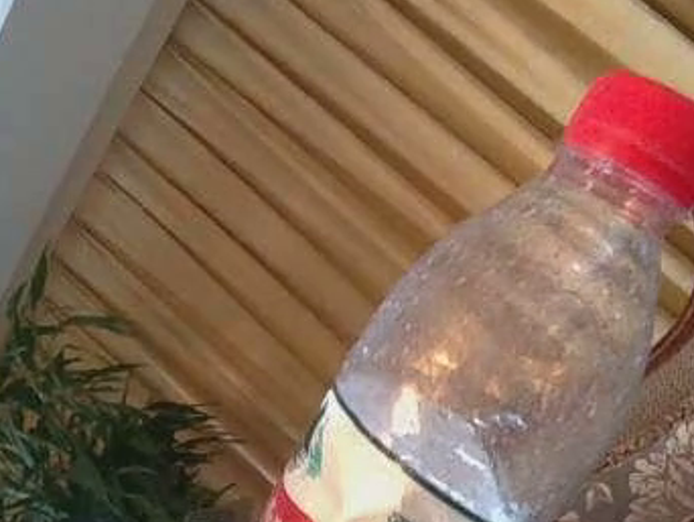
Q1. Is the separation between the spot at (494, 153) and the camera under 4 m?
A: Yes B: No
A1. A

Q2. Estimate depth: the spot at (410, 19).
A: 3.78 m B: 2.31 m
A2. B

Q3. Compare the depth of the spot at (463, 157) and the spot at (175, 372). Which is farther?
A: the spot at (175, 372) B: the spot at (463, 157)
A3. A

